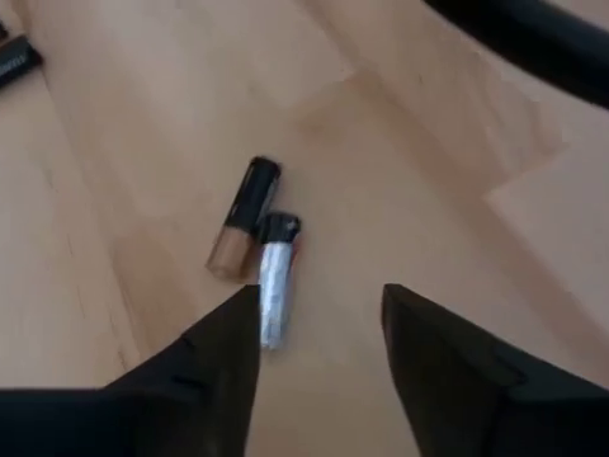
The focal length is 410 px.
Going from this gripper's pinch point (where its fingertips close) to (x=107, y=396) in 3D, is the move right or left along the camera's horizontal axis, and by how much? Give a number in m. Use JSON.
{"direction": "left", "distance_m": 0.020}

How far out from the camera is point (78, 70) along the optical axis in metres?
0.204

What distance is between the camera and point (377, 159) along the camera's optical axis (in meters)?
0.173

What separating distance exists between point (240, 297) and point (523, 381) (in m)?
0.057

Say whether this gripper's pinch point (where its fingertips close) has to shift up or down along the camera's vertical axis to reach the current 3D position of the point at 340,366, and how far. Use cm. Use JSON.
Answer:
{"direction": "down", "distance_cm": 2.7}

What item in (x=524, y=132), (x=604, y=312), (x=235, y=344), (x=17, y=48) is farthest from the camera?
(x=17, y=48)

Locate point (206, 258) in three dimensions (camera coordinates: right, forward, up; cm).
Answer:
(-3.9, 15.9, -1.2)

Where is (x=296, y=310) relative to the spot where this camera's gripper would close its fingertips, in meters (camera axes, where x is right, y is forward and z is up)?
(-0.007, 0.039, -0.010)

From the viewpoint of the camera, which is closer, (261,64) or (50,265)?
(50,265)

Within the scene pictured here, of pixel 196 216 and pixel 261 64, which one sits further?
pixel 261 64

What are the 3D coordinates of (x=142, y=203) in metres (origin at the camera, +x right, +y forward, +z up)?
(-0.069, 0.170, 0.010)

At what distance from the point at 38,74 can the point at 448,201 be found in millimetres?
210

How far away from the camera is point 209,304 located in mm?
151

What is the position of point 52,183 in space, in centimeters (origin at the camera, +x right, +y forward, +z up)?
(-11.3, 17.7, 2.0)

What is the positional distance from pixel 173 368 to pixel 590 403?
53 mm

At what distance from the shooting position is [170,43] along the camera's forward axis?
0.208 m

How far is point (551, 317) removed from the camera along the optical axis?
0.143 m

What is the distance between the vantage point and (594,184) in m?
0.163

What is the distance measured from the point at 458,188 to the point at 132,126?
14.6 cm

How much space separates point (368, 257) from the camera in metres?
0.156

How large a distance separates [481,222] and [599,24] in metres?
0.120

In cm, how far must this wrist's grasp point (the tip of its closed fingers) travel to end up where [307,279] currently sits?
4.3

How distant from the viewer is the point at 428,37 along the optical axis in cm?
19.9

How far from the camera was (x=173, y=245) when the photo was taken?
0.530ft

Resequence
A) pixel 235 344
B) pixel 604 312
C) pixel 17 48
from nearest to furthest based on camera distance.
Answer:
pixel 235 344 < pixel 604 312 < pixel 17 48

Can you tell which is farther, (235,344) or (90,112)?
(90,112)

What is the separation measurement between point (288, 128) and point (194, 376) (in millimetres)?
139
